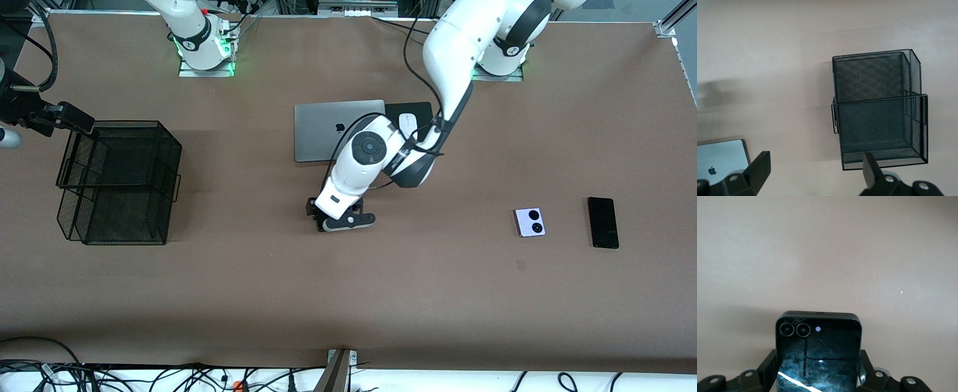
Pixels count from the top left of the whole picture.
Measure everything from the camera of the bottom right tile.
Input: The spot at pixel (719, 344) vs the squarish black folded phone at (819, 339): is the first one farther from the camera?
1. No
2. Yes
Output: 2. Yes
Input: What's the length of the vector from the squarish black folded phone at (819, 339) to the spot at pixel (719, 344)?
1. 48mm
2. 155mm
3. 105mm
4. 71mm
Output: 2. 155mm
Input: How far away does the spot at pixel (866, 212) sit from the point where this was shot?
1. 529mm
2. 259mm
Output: 2. 259mm
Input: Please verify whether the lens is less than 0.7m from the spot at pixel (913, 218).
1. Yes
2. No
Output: 1. Yes
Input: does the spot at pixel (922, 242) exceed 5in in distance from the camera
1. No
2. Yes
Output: 2. Yes
